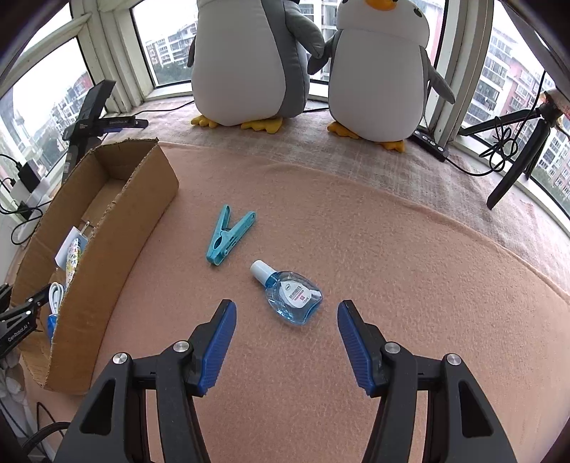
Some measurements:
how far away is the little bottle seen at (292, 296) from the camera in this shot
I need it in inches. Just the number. 5.5
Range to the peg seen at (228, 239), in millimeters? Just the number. 169
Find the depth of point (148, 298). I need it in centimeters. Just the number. 15.9
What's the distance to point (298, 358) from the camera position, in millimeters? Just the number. 135
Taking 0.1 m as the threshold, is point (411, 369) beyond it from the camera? no
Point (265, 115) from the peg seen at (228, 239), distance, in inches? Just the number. 7.3
